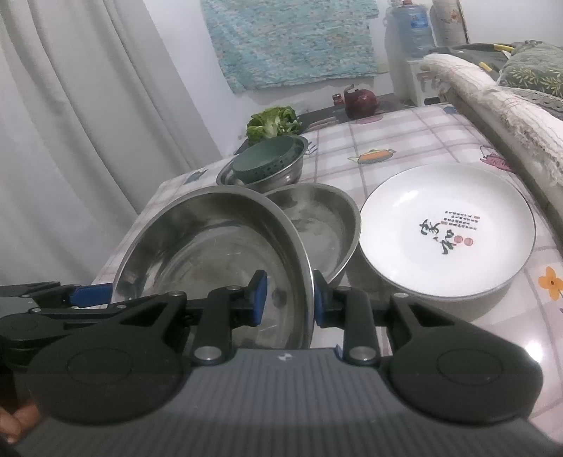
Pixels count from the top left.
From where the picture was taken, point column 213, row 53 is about 1.9m away.
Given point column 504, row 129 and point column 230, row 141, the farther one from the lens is point column 230, row 141.
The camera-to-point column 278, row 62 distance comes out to 1.9m.
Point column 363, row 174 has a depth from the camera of 0.4m.
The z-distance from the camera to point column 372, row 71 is 1.8m.
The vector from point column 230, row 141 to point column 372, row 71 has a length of 1.3m.
